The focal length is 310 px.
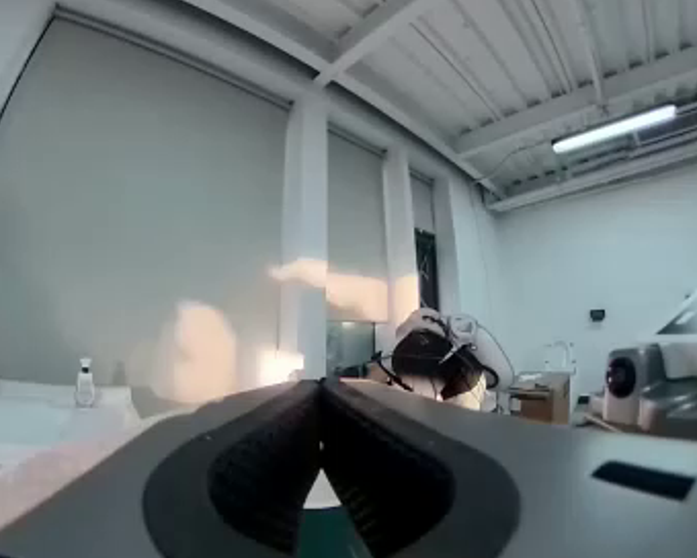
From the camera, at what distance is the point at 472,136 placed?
263.3 centimetres

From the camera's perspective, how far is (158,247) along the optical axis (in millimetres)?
1202

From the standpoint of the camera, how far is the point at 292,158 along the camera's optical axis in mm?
1712

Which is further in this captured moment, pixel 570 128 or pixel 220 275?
pixel 570 128

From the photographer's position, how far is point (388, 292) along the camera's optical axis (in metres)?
2.323

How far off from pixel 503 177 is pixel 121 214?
3.927m

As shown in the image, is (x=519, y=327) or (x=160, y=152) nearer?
(x=160, y=152)

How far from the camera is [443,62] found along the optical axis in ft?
5.940

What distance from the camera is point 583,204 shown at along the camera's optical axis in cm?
312.5

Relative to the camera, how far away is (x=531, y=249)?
3.474 metres

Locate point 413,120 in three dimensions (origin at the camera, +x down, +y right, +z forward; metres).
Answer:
(-1.235, 0.528, 2.213)

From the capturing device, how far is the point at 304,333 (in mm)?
1570

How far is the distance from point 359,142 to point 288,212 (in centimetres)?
99.3

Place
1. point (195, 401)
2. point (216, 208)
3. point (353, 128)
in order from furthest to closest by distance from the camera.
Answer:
point (353, 128) > point (216, 208) > point (195, 401)

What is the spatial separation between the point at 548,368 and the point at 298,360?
9.692 ft

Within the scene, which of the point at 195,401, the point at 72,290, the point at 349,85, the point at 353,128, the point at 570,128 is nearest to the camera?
the point at 72,290

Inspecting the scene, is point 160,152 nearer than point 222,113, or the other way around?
point 160,152

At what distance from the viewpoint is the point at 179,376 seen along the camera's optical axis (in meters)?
1.224

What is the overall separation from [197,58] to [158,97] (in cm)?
35.6

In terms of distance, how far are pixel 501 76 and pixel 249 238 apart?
7.086 feet

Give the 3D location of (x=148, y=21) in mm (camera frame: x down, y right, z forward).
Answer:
(-1251, -969, 1015)

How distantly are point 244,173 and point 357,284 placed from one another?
3.371ft

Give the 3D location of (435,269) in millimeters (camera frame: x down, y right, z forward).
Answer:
(-80, 835, 2925)
